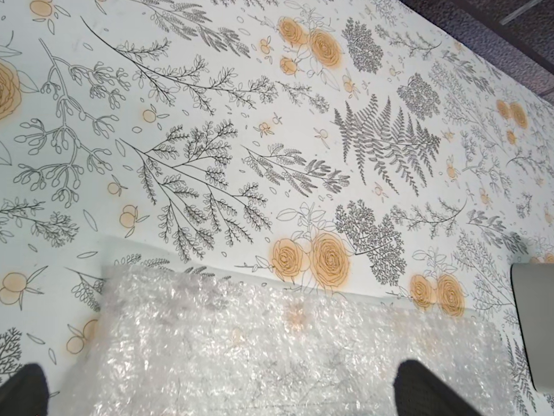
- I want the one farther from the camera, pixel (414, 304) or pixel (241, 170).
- Pixel (414, 304)
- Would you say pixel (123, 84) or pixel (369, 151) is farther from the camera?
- Pixel (369, 151)
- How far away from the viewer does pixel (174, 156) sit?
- 23 cm
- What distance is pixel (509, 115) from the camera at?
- 54 cm
